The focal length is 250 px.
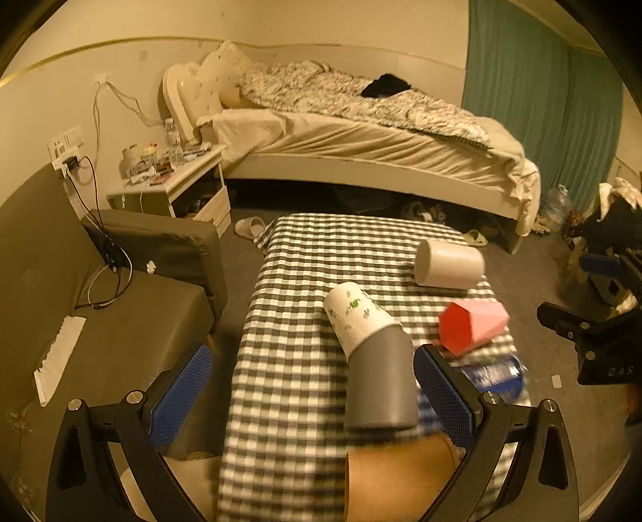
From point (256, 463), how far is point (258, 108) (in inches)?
59.21

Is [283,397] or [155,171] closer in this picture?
[283,397]

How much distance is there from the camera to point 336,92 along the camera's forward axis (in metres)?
1.319

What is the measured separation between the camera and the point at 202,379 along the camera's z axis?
0.097m

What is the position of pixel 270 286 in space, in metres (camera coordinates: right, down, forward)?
(-0.059, 0.017, 0.353)

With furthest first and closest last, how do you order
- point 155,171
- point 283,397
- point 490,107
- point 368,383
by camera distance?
point 490,107 → point 155,171 → point 283,397 → point 368,383

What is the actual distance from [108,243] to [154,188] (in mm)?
258

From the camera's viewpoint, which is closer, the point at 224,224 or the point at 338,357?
the point at 338,357

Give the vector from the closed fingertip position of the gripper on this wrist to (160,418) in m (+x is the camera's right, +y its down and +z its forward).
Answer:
(-0.050, 0.013, -0.070)

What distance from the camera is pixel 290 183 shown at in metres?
1.628

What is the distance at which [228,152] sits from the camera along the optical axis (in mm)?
1116

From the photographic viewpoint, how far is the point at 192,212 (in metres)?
1.050

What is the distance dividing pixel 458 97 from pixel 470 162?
1.638 m

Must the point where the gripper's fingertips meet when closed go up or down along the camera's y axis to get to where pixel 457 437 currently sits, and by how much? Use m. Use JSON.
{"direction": "down", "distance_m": 0.022}

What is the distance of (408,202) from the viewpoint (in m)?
1.402

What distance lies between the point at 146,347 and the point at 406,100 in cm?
179.2

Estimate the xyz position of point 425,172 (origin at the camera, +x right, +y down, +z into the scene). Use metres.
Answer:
(0.557, -0.500, 1.046)

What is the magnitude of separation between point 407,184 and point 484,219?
755 millimetres

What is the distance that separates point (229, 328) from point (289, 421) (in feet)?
2.322

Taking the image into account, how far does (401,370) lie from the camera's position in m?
0.207

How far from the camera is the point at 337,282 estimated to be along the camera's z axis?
0.367 m

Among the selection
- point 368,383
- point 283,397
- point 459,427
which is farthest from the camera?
point 283,397

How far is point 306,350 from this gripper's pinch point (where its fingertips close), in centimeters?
16.6

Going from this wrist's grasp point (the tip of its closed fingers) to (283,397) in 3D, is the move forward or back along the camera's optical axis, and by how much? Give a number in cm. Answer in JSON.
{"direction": "forward", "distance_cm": 11.5}

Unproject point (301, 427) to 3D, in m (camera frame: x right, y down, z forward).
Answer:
(-0.011, 0.158, 0.222)

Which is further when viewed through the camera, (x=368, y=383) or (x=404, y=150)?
(x=404, y=150)

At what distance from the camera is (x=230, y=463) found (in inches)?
7.41
